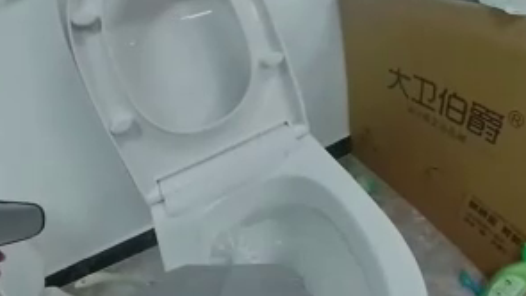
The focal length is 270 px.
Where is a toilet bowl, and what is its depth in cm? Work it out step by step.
Position in the image: (179, 50)
Endpoints: (138, 185), (298, 95)
Apparent span = sqrt((298 - 138)^2 + (185 - 95)^2) = 184 px
True span ≈ 37.2 cm
Depth = focal length * true span / apparent span = 270 * 37.2 / 184 = 54.6 cm
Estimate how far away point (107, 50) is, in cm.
40.3
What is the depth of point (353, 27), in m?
0.718
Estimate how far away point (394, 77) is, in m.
0.658
